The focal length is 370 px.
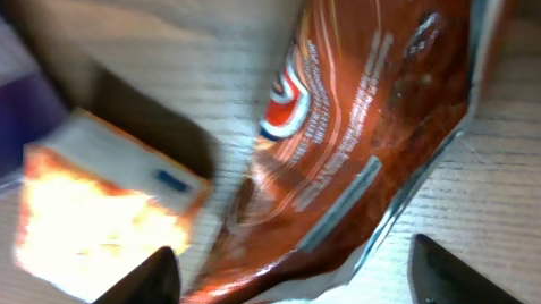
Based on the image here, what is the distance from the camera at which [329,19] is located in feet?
0.29

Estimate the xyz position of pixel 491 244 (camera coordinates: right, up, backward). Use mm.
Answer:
(73, -30, -119)

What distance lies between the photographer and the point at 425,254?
8.4cm

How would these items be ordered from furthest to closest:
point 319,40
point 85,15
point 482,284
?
point 85,15, point 319,40, point 482,284

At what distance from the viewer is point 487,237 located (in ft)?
0.39

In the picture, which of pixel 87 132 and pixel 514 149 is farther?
pixel 87 132

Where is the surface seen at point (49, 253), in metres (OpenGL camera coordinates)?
(-0.076, -0.035, -0.131)

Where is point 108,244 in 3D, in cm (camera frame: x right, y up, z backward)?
(-5.3, -3.0, -12.4)

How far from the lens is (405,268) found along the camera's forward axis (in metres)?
0.14

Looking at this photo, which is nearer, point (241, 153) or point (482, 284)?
point (482, 284)

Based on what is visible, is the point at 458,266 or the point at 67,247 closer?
the point at 458,266

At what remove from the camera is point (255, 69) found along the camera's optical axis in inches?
4.24

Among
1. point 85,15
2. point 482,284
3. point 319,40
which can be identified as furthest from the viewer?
point 85,15

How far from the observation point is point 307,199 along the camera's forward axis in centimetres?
10.4

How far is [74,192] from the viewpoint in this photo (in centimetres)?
11.3

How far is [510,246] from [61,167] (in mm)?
143

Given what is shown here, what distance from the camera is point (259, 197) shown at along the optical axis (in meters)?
0.11

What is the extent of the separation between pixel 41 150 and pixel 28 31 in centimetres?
4.2

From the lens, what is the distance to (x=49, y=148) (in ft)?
0.36

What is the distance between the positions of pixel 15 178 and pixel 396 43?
0.12 metres

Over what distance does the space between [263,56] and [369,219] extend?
5.4 cm

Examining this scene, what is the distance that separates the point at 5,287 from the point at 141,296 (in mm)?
210

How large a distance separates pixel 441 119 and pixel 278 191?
4.8cm
